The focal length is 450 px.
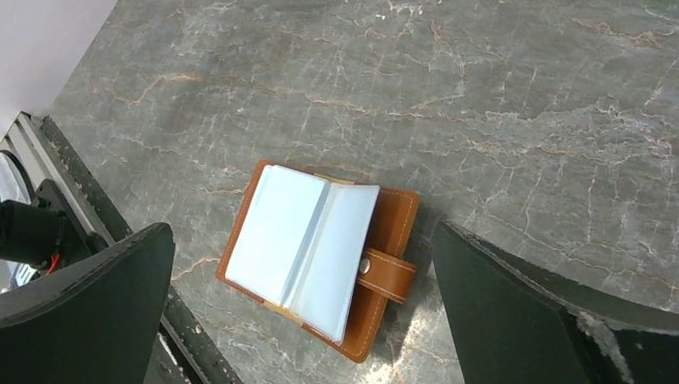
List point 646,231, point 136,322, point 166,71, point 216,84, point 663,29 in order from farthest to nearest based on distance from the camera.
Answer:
point 166,71, point 216,84, point 663,29, point 646,231, point 136,322

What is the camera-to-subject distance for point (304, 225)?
0.321m

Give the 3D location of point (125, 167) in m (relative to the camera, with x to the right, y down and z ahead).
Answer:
(-0.237, -0.027, 0.477)

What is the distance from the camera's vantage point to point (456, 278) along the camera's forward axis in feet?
0.428

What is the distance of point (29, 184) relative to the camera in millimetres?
549

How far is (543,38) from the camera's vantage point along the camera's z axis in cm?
28.8

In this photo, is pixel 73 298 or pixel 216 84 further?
pixel 216 84

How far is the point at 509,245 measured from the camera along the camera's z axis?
261mm

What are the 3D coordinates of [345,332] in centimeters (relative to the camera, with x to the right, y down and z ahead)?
(0.3, 8.3, 26.8)

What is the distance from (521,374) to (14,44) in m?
0.781

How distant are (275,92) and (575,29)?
23.1 cm

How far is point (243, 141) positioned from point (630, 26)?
11.36 inches

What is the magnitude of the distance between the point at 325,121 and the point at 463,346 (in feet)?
0.832

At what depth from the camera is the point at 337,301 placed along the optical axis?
0.267m

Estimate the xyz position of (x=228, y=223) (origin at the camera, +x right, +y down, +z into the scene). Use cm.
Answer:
(-9.4, 2.7, 37.3)

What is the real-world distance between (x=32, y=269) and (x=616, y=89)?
23.21 inches

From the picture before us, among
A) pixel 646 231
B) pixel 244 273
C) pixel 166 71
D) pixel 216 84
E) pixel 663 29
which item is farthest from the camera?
pixel 166 71

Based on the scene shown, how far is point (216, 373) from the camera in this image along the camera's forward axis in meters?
0.337

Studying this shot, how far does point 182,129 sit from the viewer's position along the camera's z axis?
1.465 ft

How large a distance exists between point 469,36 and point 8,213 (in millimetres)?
455

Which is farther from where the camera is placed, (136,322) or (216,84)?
(216,84)

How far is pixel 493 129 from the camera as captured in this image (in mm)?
286

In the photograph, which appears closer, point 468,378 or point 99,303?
point 99,303
